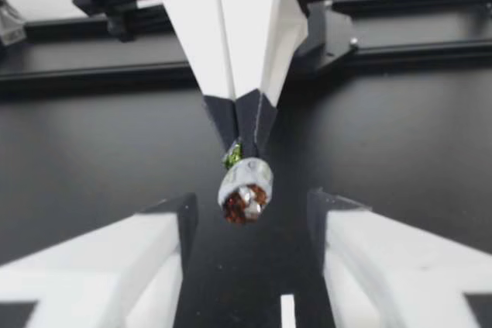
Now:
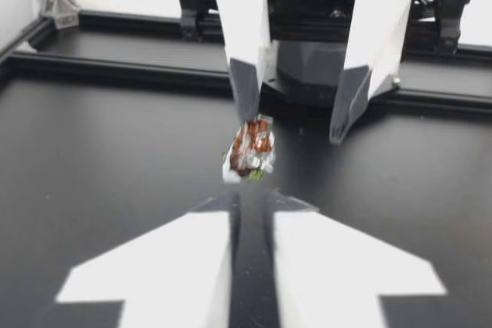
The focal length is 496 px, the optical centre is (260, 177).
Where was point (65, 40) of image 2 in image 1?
[17, 56]
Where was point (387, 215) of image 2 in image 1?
[358, 182]
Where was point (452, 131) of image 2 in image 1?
[418, 83]
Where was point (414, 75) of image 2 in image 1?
[373, 31]
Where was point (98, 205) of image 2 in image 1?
[63, 222]
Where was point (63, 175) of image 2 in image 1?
[25, 197]
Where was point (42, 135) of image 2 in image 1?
[0, 159]
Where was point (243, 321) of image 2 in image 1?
[221, 317]
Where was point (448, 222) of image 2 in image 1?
[421, 180]
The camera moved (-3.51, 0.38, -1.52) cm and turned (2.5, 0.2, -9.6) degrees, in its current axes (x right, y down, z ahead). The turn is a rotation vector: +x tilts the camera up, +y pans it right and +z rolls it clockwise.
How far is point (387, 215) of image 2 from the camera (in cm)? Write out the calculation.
Same point in image 1: (358, 182)
Lens distortion: small
Without the rotation = (358, 182) rotated by (-2.5, -0.2, 9.6) degrees = (352, 220)
Shift in x = 352 - 387 = -35 px
Pixels from centre = 352 - 260 = 92 px
Depth = (focal length * move right - pixels from centre * move ahead) / shift = (496 * (-3.51) - 92 * (-1.52)) / (-35) = (-1740.96 - (-139.84)) / (-35) = -1601.12 / (-35) = 45.7 cm
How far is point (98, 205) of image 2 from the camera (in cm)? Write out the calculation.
Same point in image 1: (63, 222)
Lens distortion: small
Without the rotation = (63, 222) rotated by (-2.5, -0.2, 9.6) degrees = (54, 210)
Shift in x = 54 - 98 = -44 px
Pixels from centre = 54 - 260 = -206 px
Depth = (focal length * move right - pixels from centre * move ahead) / shift = (496 * (-3.51) - (-206) * (-1.52)) / (-44) = (-1740.96 - 313.12) / (-44) = -2054.08 / (-44) = 46.7 cm
